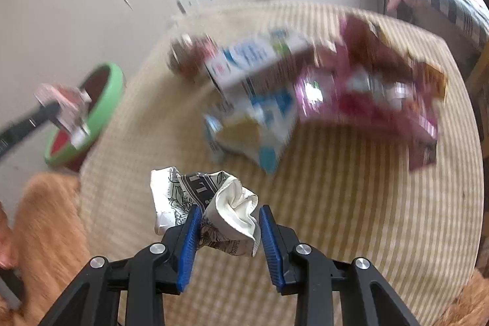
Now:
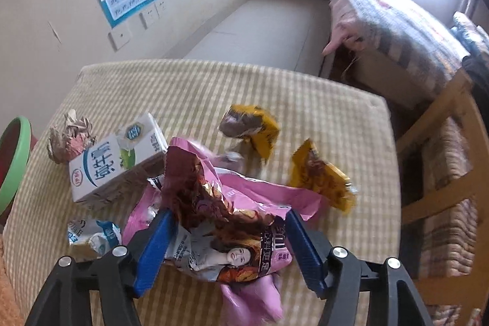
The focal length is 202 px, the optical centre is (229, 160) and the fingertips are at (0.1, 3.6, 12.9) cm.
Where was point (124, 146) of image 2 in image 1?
[274, 42]
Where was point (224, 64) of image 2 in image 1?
[323, 6]
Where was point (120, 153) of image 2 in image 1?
[271, 46]
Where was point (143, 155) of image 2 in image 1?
[297, 48]
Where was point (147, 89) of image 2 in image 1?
[260, 21]
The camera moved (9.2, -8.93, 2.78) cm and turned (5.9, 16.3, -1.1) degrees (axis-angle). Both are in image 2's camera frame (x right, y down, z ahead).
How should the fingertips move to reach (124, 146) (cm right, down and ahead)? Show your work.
In image 1: (274, 42)
Lens distortion: too large to triangulate
Depth by eye: about 17.0 cm
Right of the camera: about -9.8 cm
Down from the camera: about -1.3 cm
From the fingertips = (right, down, depth) - fingertips = (-9.8, -1.3, 17.0) - (0.1, 3.6, 12.9) = (-9.9, -4.9, 4.1) cm
Between the fingers? no
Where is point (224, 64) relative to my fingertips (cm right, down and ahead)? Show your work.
In image 1: (323, 6)
Lens distortion: too large to triangulate
Depth by eye: about 26.6 cm
Right of the camera: about -0.6 cm
Down from the camera: about -13.8 cm
From the fingertips = (right, down, depth) - fingertips = (-0.6, -13.8, 26.6) - (0.1, 3.6, 12.9) = (-0.7, -17.4, 13.7) cm
Between the fingers? no
